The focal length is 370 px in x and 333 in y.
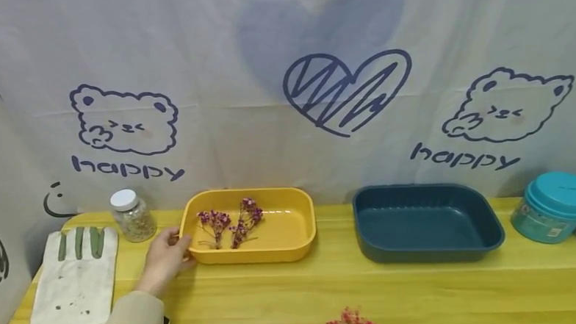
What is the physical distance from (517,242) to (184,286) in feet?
2.013

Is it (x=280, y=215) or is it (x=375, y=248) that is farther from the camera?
(x=280, y=215)

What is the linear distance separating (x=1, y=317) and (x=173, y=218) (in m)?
0.335

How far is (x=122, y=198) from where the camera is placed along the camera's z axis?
2.158 feet

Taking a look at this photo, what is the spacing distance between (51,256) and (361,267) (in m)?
0.584

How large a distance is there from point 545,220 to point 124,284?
0.753 m

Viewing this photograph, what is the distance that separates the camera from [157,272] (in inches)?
20.91

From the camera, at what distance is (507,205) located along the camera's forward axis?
2.580 ft

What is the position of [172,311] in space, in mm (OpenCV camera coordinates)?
(-193, 277, 600)

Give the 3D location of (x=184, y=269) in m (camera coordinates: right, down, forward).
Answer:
(-0.189, 0.216, 0.654)

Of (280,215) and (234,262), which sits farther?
(280,215)

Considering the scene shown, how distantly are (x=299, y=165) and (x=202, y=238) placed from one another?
24.7 cm

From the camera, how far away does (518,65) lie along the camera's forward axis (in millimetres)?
565

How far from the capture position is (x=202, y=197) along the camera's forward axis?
0.798 metres

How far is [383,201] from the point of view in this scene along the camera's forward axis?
77.1 cm

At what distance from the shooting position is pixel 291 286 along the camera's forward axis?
0.640 m

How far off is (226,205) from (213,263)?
0.166 metres

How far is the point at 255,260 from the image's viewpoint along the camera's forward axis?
667 mm

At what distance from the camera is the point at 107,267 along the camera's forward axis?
66.0cm

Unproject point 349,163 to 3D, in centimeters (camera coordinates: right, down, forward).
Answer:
(11.3, 0.4, 69.7)
